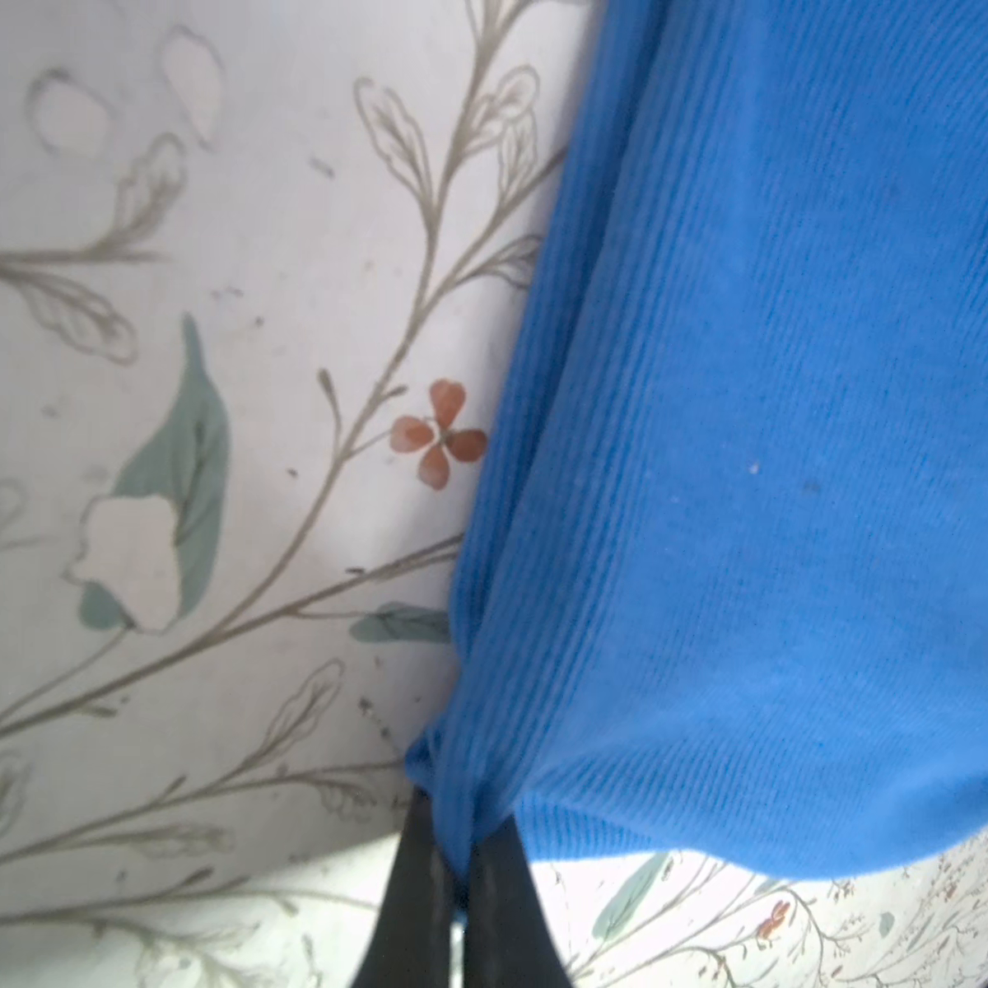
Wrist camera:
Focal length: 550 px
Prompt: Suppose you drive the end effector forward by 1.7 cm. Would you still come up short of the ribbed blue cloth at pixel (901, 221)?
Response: Yes.

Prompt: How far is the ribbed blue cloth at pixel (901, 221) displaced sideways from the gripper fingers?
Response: Right by 74 mm.

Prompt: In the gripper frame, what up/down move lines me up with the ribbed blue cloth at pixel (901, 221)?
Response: Up by 84 mm.

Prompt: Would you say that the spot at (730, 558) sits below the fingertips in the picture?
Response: No.

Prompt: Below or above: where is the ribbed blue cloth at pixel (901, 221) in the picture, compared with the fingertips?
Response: Above.

